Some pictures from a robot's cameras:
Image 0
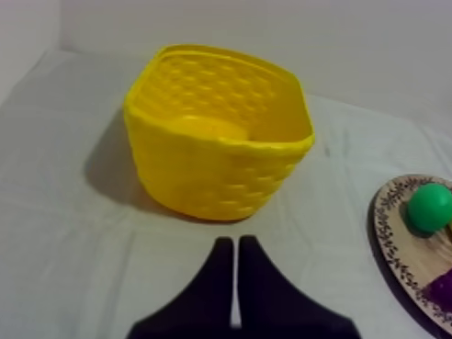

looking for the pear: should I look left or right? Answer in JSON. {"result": "right"}
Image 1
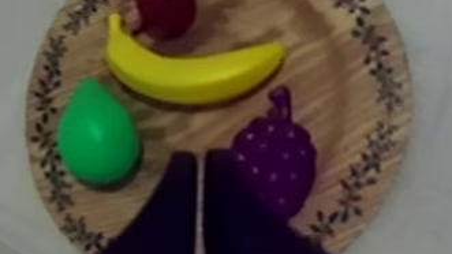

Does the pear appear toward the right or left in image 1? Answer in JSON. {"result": "left"}
